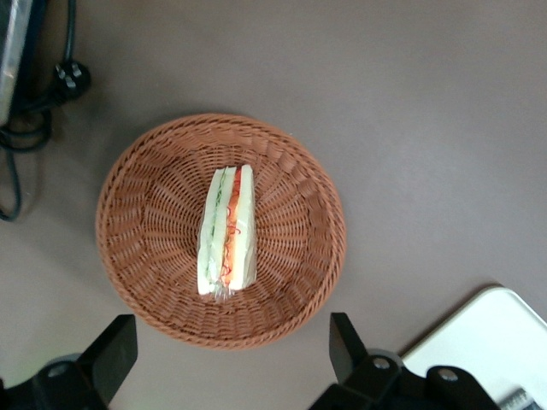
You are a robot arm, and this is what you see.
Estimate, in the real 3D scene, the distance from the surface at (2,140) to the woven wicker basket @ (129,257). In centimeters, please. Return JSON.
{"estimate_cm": 19.9}
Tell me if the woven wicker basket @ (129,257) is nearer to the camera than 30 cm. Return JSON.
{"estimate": false}
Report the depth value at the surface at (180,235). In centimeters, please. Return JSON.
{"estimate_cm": 43.3}
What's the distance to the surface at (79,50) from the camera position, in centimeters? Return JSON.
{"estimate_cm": 38.8}
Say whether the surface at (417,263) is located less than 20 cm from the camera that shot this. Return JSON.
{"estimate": false}
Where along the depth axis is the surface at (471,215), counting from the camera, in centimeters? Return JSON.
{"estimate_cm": 43.5}
